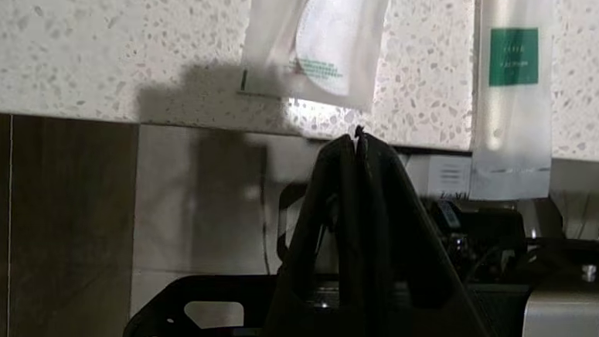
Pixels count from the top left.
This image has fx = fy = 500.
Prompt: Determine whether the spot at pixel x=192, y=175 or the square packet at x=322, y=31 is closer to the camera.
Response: the square packet at x=322, y=31

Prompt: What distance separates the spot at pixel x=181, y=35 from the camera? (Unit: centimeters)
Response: 25.0 cm

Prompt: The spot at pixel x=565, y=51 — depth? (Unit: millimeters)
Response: 261 mm

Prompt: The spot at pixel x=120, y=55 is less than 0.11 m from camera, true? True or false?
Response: false

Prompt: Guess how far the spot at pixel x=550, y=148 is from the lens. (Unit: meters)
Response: 0.257 m

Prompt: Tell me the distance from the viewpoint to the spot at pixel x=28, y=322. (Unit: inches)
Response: 26.0 in

